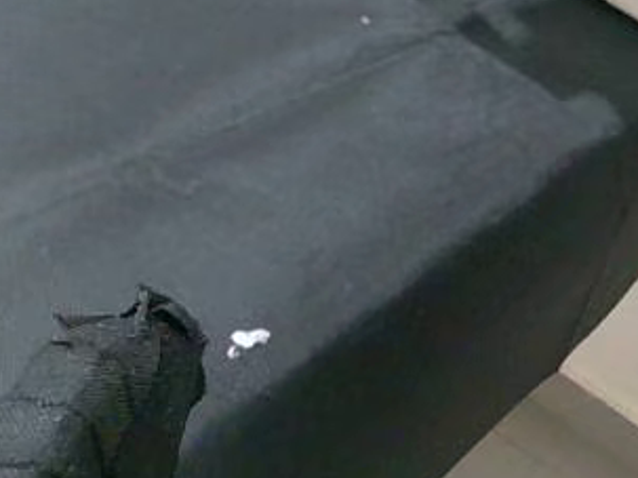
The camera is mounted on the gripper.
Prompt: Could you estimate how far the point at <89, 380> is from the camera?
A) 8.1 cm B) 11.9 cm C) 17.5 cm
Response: A

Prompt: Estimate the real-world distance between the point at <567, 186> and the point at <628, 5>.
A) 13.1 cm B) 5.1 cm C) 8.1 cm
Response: A

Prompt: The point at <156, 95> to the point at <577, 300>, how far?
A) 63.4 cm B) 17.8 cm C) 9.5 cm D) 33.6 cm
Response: B

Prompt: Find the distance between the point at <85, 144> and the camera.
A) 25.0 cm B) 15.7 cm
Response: A

